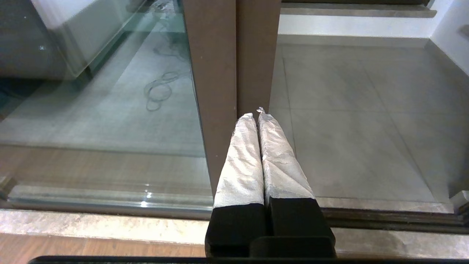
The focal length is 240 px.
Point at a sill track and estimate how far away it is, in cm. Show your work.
Pixel: (385, 216)
Edge pixels: (394, 230), (395, 210)
Span in pixels = √((395 - 394)² + (230 - 210)²) = 20 px
Actual span ≈ 9.2 cm
Distance from the camera = focal length · actual span / span in pixels = 240 · 9.2 / 20 = 110.4 cm
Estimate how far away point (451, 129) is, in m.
1.36
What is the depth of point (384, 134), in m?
1.37
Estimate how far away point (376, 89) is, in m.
1.61
